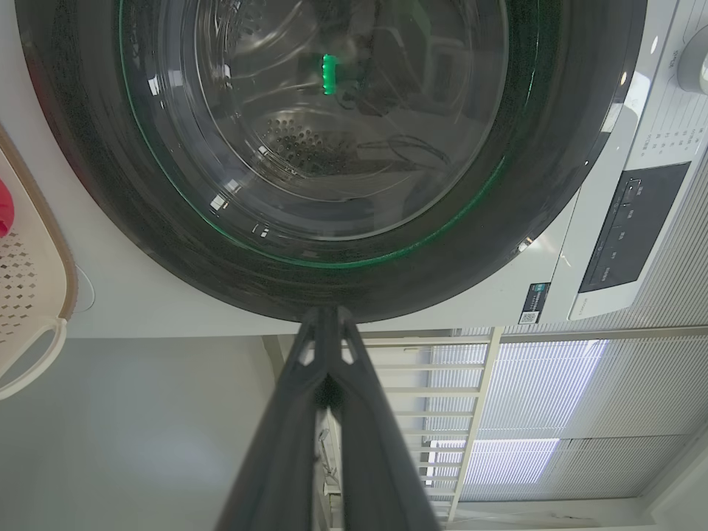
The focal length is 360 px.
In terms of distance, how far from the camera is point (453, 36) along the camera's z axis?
1.020 feet

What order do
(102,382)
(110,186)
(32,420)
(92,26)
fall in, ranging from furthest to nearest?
1. (102,382)
2. (32,420)
3. (110,186)
4. (92,26)

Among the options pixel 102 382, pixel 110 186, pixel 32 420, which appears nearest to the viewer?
pixel 110 186

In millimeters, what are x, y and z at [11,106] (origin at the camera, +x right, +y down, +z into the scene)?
(-338, -159, 325)

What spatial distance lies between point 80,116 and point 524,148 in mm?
394

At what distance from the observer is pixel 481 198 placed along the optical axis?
0.358m

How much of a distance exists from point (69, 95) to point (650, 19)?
48.6 centimetres

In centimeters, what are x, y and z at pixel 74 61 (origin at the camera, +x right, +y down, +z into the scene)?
(-22.8, -16.9, 27.7)

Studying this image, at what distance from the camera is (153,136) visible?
32.5 cm

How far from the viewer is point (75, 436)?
0.559 meters

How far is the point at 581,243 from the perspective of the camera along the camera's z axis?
420mm

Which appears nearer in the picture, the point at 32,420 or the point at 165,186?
the point at 165,186

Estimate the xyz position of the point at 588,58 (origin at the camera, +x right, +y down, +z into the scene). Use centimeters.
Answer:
(17.6, -15.5, 27.9)

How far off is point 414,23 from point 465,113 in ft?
0.289

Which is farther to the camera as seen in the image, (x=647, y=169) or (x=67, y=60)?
(x=647, y=169)

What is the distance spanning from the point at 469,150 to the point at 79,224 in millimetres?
441

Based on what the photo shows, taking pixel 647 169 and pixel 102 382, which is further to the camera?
pixel 102 382

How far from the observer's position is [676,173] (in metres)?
0.387

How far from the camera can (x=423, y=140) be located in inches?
14.05

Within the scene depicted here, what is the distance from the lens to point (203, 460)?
1.006 meters

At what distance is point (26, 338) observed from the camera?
0.363m

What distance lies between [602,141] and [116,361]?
0.834 meters

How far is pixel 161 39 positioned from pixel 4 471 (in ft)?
1.945
